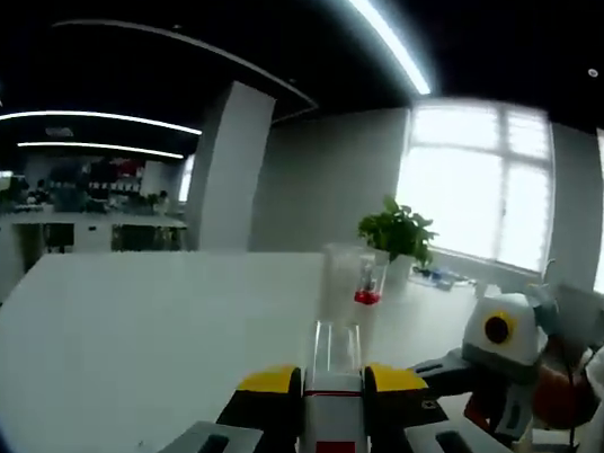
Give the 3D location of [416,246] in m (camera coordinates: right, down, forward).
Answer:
(0.484, 0.075, 0.932)

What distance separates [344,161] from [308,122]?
0.991 m

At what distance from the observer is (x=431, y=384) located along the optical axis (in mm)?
150

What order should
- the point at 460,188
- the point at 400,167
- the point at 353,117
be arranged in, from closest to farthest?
the point at 460,188
the point at 400,167
the point at 353,117

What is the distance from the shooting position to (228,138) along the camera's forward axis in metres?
2.638

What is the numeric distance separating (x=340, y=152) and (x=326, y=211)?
78.3cm

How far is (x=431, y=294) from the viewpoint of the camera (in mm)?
807

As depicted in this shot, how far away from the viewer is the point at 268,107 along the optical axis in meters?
2.898

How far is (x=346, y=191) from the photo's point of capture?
2.826 m

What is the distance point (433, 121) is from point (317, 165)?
160.3cm

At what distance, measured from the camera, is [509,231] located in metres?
1.631

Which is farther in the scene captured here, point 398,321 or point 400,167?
point 400,167

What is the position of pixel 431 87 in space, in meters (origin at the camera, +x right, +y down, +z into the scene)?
(1.311, -1.567, 1.985)

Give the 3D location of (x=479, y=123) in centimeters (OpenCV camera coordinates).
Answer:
(183.7, -120.4, 187.3)

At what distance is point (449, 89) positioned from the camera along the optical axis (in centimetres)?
209.0

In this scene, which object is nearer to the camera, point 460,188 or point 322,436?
point 322,436

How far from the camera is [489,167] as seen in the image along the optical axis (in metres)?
1.809

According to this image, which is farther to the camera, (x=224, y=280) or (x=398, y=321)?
(x=224, y=280)

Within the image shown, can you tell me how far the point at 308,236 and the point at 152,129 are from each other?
4.246 metres

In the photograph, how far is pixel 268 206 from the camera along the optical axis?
3.706 metres

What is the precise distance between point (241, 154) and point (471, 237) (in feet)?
8.925

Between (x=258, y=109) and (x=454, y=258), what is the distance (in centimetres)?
286.9

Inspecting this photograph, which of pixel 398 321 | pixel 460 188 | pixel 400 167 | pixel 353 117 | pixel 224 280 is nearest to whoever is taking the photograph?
pixel 398 321
